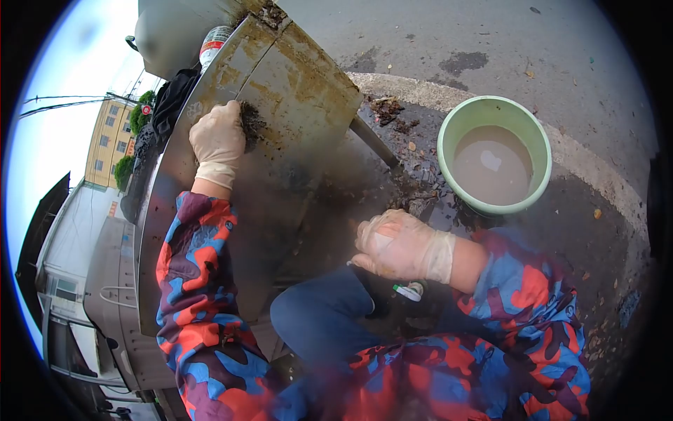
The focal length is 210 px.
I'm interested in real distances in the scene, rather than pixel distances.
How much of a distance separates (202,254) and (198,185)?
4.03 inches

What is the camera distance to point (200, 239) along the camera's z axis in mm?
245

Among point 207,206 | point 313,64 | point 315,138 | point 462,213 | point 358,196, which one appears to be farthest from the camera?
point 358,196

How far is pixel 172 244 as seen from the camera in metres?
0.22

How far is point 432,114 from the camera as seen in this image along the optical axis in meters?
0.83

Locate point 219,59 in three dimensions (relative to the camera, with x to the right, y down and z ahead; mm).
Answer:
(-195, -250, 253)

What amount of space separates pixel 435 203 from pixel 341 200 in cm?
43.8

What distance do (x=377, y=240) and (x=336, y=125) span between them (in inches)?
14.57

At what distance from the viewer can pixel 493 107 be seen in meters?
0.43

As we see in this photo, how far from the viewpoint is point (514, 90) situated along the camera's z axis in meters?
0.58

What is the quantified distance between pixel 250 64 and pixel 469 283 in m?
0.47

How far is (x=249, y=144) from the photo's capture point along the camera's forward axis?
349 millimetres

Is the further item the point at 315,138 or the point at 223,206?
the point at 315,138

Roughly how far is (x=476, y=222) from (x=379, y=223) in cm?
60.1

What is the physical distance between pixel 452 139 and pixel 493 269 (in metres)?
0.45

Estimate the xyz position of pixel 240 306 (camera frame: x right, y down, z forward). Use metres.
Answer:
(-0.259, 0.263, 0.493)

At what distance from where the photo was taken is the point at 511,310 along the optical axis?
0.16 meters

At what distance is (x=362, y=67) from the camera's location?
3.716 ft

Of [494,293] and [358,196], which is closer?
[494,293]

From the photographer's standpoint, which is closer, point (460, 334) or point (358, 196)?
point (460, 334)

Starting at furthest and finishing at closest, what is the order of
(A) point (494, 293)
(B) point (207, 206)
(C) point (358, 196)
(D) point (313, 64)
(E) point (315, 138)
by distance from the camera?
1. (C) point (358, 196)
2. (E) point (315, 138)
3. (D) point (313, 64)
4. (B) point (207, 206)
5. (A) point (494, 293)

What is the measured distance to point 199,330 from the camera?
177mm

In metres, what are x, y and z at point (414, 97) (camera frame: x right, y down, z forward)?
(0.378, -0.539, 0.887)
